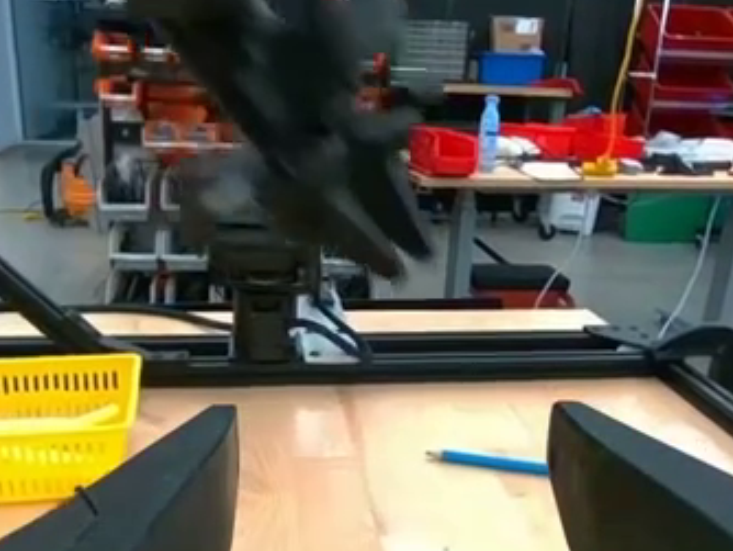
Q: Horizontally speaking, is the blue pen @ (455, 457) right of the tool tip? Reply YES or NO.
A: YES.
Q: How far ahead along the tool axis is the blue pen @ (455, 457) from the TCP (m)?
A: 0.341
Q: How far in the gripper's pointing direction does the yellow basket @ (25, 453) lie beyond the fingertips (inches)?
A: 10.8
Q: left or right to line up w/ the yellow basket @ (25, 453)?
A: left
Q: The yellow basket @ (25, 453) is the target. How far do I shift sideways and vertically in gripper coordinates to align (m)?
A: left 0.195 / down 0.178
